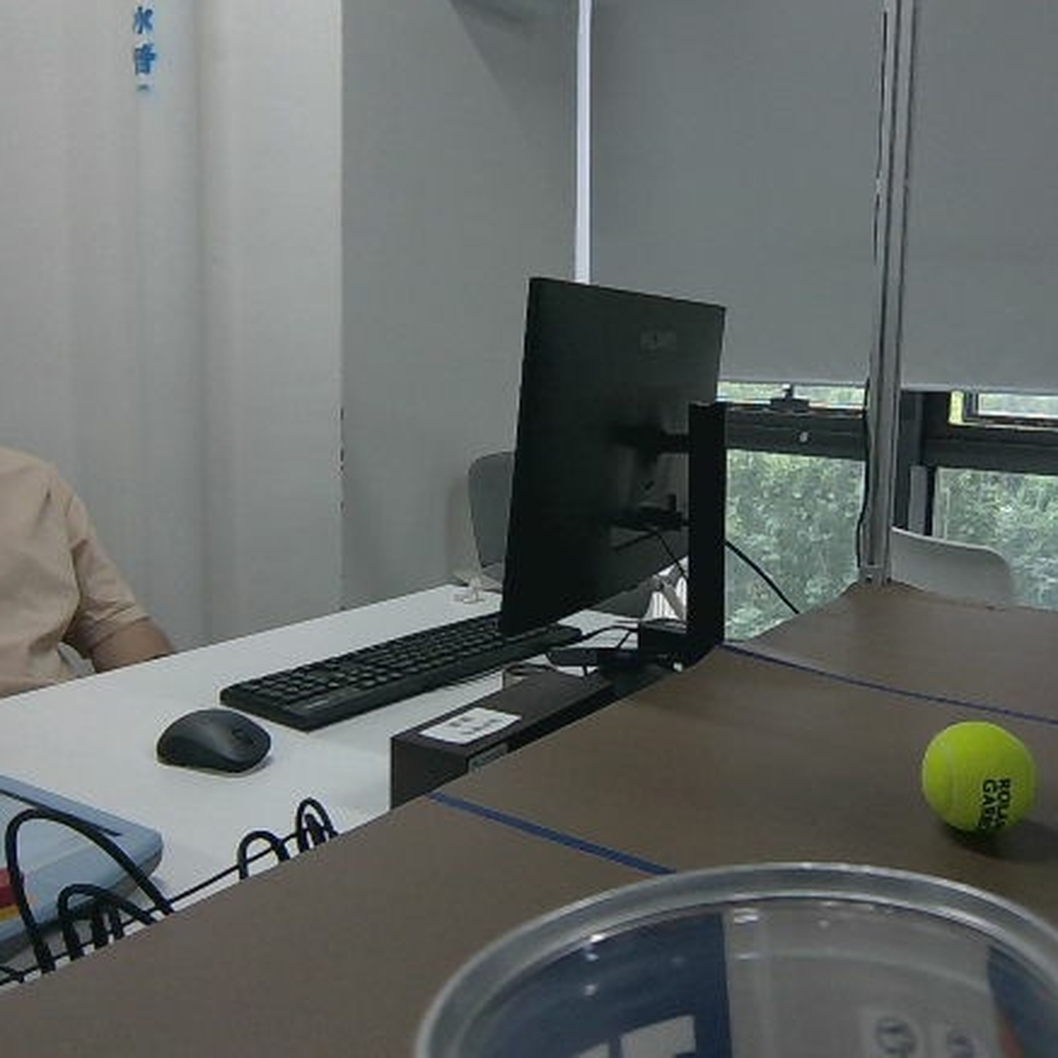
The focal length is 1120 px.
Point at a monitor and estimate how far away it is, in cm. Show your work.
Pixel: (619, 363)
Edges: (600, 603), (627, 290)
Apparent size = √((627 − 600)² + (603 − 290)²) = 314 px
True size ≈ 31.6 cm
Depth = focal length × true size / apparent size = 1120 × 31.6 / 314 = 112.7 cm
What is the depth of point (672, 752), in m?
0.819
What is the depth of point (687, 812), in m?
0.717
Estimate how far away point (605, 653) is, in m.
1.196
